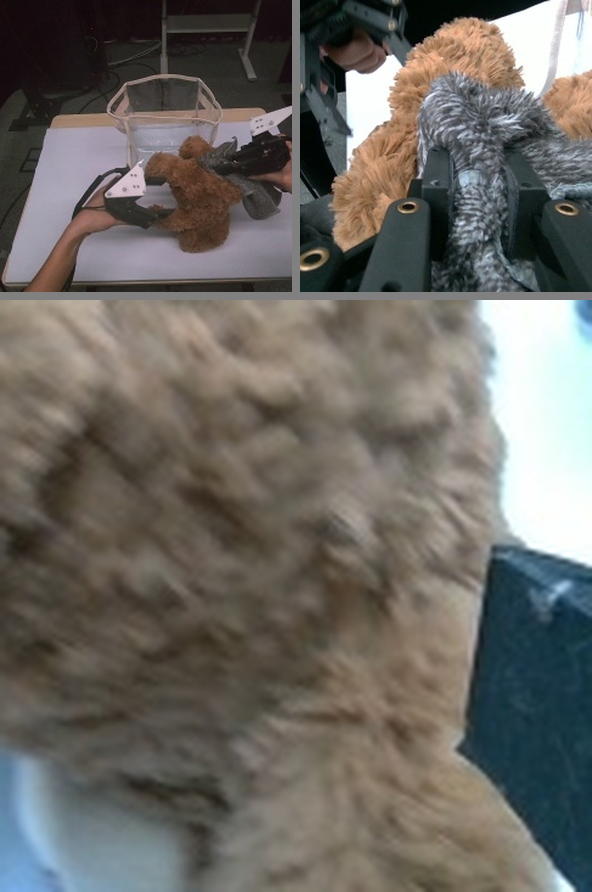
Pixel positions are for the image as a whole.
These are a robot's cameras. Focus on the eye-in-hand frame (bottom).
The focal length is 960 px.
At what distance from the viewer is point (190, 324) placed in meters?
0.14

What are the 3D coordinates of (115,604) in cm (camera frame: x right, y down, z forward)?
(-2.9, 0.1, 15.1)

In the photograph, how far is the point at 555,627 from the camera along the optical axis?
9.7cm

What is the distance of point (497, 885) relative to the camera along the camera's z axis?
0.511 feet

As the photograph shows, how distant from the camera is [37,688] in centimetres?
15.8

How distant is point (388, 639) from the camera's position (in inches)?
6.83

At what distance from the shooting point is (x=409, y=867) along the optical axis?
0.16 meters

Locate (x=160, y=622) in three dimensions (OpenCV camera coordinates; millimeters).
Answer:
(-22, 4, 154)

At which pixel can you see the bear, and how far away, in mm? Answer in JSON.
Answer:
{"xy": [54, 394], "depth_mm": 130}

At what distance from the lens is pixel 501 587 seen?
108 millimetres

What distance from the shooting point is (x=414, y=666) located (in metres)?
0.17
